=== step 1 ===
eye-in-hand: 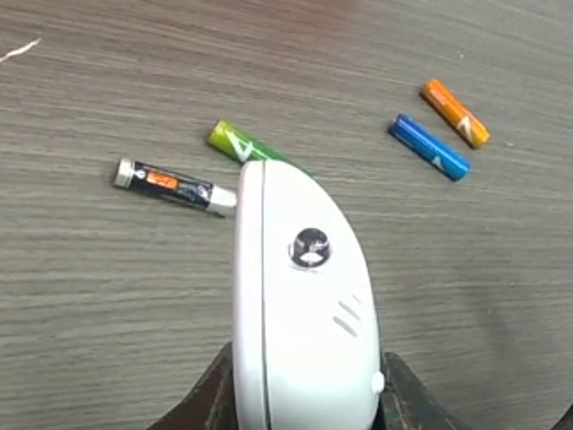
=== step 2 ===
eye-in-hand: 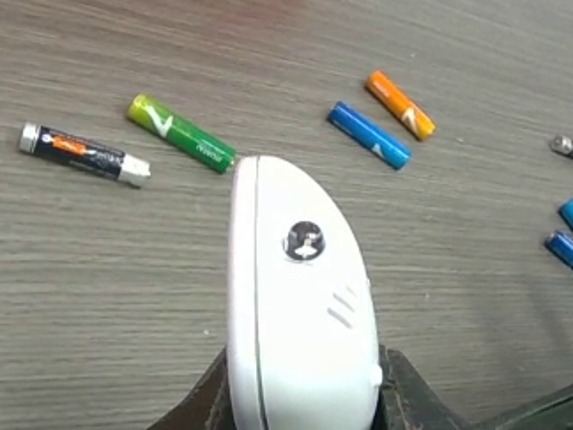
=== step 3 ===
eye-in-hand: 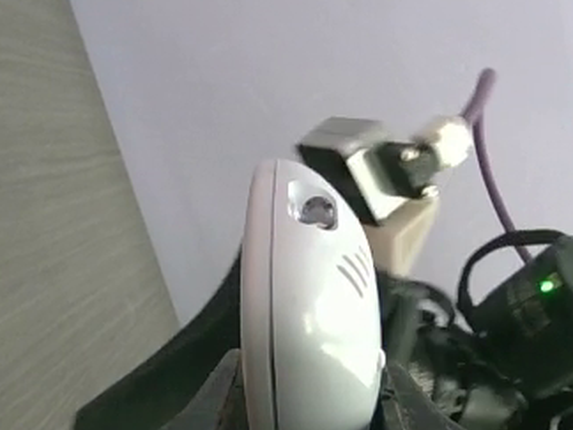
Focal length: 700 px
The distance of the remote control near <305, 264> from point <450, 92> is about 71 cm.
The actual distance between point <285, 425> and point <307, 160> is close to 22 cm.
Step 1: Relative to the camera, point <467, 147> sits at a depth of 36 cm.
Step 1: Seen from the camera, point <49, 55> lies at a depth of 26 cm.
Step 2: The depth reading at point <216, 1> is 35 cm.
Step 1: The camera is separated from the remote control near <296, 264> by 9 cm.
